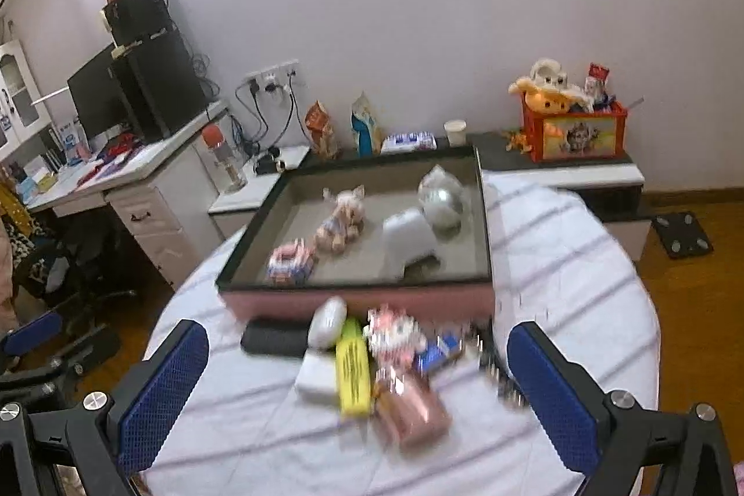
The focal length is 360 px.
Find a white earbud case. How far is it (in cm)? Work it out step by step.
Pixel: (328, 325)
Endpoints: (317, 350), (337, 296)
Apparent size = √((337 − 317)² + (350 − 296)²) = 58 px
Physical size ≈ 5.1 cm
Distance from the camera = focal length × physical size ÷ apparent size = 360 × 5.1 ÷ 58 = 31.7 cm
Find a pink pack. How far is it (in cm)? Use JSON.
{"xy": [412, 409], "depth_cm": 22.9}
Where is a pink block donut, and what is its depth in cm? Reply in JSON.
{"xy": [293, 264], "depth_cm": 40.1}
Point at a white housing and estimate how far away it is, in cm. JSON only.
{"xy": [409, 238], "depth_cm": 35.7}
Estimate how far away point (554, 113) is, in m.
0.876
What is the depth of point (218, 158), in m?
1.216
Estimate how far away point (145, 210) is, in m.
1.100
